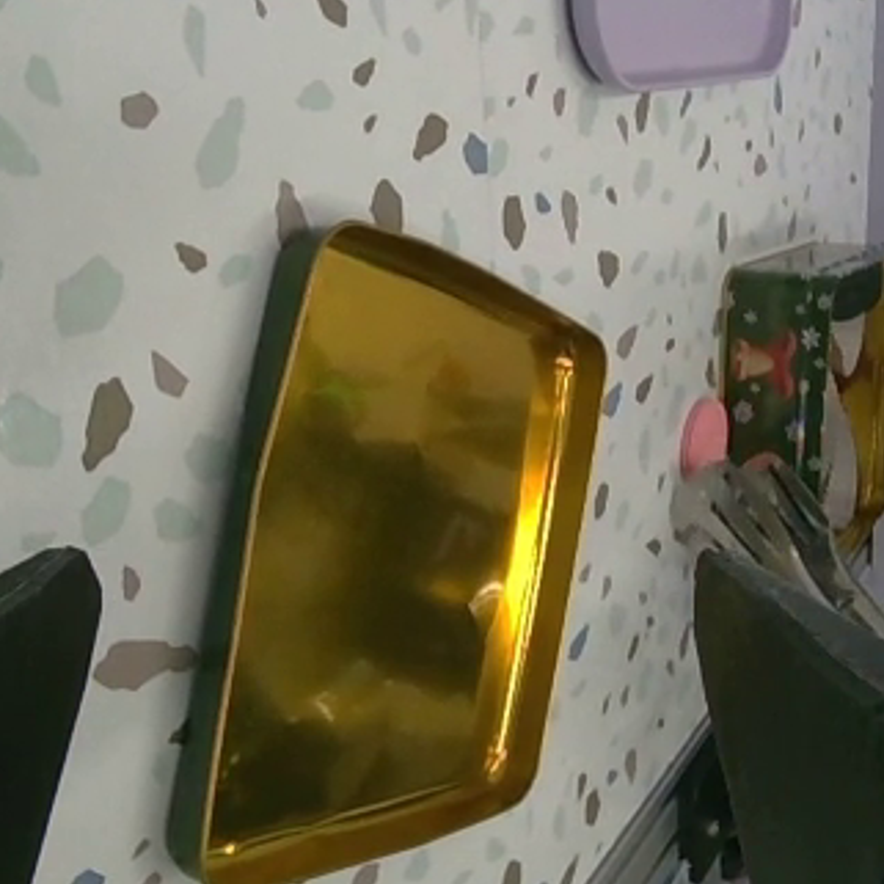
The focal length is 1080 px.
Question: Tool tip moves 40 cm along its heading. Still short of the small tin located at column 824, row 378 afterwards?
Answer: Nope.

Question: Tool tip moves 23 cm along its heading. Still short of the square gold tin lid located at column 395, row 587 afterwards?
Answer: Nope.

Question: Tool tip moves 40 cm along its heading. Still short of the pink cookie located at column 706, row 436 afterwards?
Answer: Nope.

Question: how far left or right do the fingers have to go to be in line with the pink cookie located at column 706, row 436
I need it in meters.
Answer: Right 0.139 m.

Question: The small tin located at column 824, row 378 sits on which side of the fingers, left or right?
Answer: Right.

